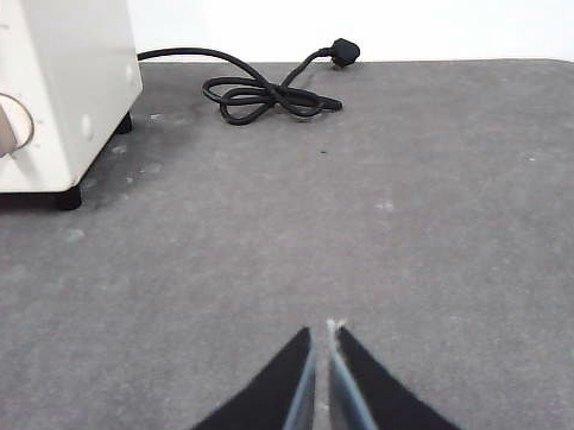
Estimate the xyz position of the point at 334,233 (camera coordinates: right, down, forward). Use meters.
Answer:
(0.034, 0.013, 0.379)

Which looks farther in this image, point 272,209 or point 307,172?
point 307,172

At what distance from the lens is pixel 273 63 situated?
2.407 ft

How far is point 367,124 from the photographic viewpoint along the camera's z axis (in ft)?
1.81

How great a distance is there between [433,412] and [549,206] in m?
0.37

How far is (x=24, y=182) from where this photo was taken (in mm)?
376

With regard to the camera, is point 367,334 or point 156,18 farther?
point 156,18

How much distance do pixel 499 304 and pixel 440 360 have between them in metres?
0.06

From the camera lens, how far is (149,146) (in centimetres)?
51.0

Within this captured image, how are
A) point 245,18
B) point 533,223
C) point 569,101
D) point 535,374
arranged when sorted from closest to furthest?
point 535,374 → point 533,223 → point 569,101 → point 245,18

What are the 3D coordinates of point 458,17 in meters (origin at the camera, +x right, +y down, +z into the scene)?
(0.224, -0.259, 0.701)

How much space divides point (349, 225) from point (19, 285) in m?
0.22

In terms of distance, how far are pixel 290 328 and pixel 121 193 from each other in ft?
0.67

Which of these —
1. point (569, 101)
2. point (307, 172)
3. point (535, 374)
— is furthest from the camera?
point (569, 101)

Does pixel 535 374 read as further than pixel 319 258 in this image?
No

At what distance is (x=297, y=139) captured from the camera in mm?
522

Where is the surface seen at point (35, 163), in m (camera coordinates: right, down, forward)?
(-0.165, -0.034, 0.370)

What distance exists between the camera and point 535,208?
1.315 feet

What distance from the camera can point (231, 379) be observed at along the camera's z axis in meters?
0.27

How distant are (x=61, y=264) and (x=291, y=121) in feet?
0.93

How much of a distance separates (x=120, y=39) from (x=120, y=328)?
0.29 meters

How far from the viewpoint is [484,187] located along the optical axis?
1.420 feet

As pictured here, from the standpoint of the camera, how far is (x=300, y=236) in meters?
0.38
